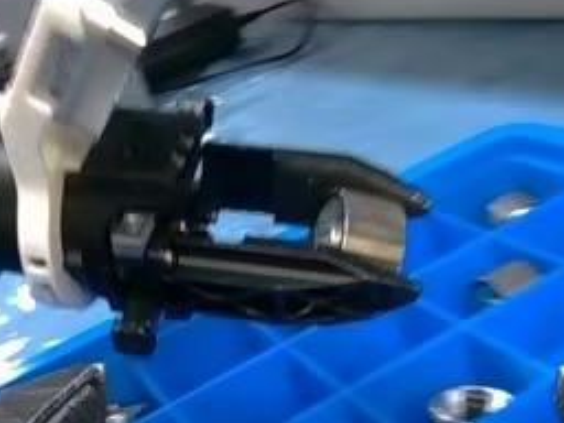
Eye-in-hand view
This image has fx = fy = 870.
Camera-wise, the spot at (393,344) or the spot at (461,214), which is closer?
spot at (393,344)
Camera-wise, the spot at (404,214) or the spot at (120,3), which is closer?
spot at (120,3)
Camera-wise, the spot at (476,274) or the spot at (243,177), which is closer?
spot at (243,177)
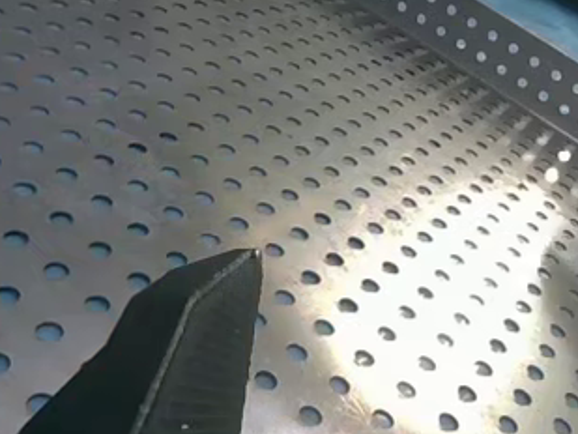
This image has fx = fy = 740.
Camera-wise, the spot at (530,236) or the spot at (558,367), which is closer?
spot at (558,367)
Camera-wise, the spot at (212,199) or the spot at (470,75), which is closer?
spot at (212,199)
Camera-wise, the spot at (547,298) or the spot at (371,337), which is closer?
spot at (371,337)
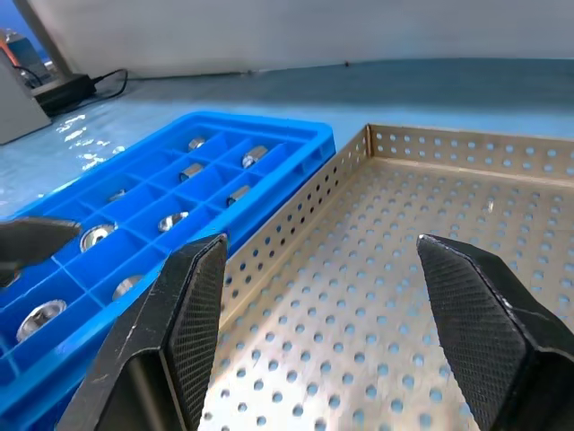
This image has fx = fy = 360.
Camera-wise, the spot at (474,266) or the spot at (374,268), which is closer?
spot at (474,266)
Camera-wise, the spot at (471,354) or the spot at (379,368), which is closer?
spot at (471,354)
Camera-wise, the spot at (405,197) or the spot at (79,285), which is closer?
spot at (79,285)
